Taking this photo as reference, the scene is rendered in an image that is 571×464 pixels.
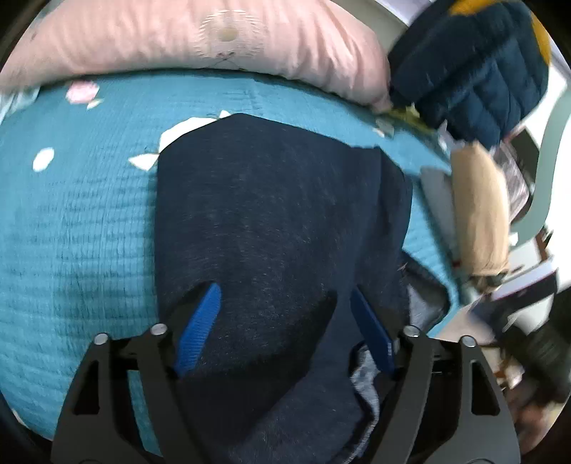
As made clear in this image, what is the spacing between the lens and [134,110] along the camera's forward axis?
8.87 inches

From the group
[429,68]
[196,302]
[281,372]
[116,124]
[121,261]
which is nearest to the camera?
[196,302]

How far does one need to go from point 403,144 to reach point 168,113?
0.564 m

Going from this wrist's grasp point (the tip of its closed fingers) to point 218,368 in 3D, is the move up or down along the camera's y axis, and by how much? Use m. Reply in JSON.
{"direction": "down", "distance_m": 0.045}

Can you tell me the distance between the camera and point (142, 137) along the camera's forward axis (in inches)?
8.46

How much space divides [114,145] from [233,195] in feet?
0.662

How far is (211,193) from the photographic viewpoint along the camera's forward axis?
0.141 m

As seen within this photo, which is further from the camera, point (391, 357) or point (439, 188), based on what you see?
point (439, 188)

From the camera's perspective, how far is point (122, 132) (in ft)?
0.673

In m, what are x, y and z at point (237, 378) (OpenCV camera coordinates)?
(-0.028, 0.085, 0.103)

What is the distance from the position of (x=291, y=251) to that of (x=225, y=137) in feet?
0.334

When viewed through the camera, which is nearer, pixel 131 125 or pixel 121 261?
pixel 121 261

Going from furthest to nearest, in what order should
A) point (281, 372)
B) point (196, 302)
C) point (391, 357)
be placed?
point (281, 372)
point (196, 302)
point (391, 357)

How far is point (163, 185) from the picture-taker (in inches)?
5.48

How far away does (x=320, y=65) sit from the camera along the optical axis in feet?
1.092

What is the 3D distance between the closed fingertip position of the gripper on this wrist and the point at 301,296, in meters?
0.015

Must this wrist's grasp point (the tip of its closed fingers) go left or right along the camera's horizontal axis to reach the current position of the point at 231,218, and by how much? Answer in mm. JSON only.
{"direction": "left", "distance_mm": 35}

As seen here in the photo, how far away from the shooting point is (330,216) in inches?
6.76

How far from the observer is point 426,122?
39.4 cm

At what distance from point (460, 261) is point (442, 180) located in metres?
0.171

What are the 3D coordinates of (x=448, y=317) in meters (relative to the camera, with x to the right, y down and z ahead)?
(0.293, 0.158, 0.292)

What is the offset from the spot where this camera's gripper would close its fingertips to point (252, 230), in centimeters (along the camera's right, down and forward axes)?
(-2.2, -3.5, 1.1)

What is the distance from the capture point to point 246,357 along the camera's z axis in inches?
4.40

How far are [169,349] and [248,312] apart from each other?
0.064m

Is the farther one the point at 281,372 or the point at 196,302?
the point at 281,372

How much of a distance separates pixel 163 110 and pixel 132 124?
0.174 ft

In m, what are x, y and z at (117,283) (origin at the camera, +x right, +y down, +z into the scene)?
(-0.146, 0.046, 0.145)
